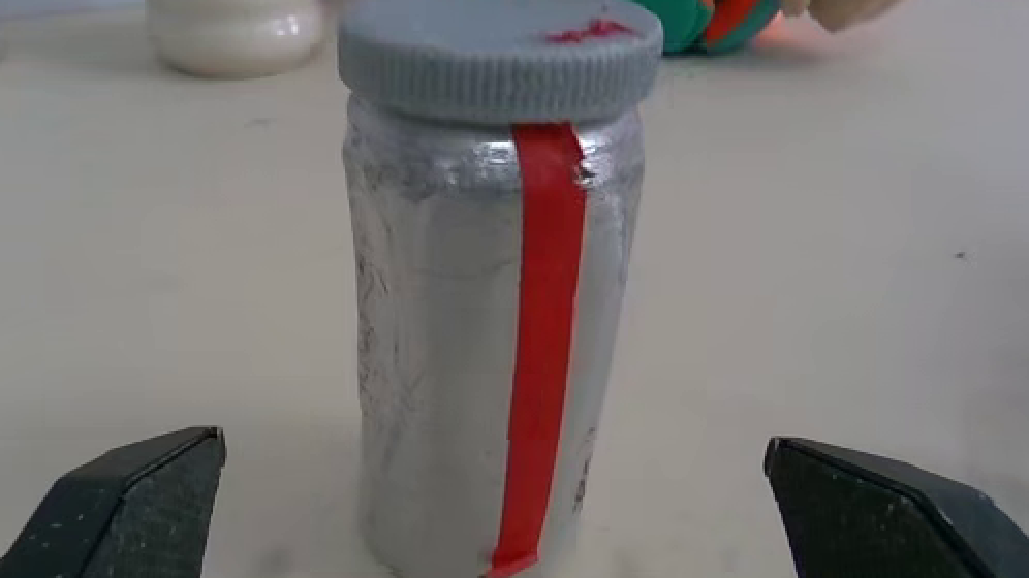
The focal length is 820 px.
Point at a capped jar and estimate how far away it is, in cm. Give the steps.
Location: (490, 354)
Opposite edges: (356, 287), (625, 287)
Size in the image = 625 − 356 = 269 px
Physical size ≈ 4.5 cm
Depth = focal length × physical size ÷ size in the image = 820 × 4.5 ÷ 269 = 13.7 cm
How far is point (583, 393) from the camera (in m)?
0.143
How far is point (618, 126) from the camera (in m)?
0.120
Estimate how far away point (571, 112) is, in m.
0.114
